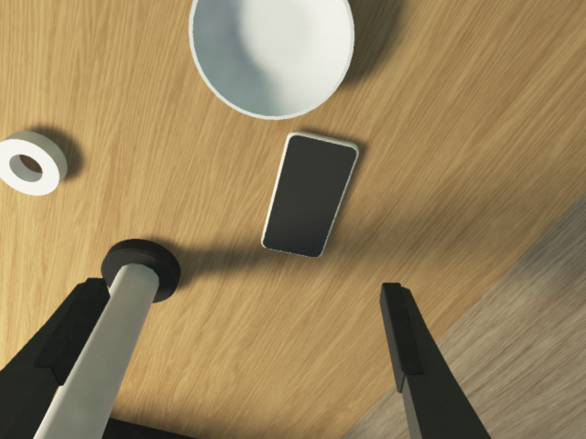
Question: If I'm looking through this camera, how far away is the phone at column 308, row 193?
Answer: Around 455 mm

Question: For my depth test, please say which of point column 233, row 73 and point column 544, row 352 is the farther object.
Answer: Point column 544, row 352

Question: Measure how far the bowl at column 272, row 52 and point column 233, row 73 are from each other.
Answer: Around 38 mm

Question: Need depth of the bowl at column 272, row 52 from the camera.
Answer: Around 377 mm

